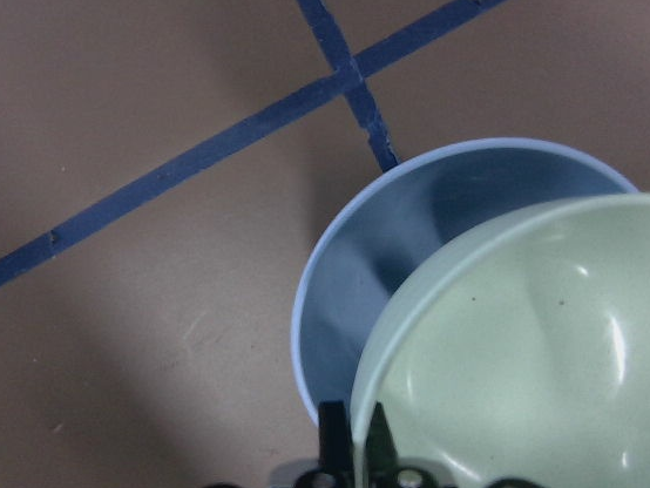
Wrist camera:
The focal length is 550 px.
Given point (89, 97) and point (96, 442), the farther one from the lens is point (96, 442).
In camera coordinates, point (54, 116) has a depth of 211 millimetres.
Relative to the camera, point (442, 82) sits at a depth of 218 millimetres.
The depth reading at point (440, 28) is 212 millimetres.
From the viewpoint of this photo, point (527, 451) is 195 millimetres away.
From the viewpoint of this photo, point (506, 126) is 224 millimetres away.
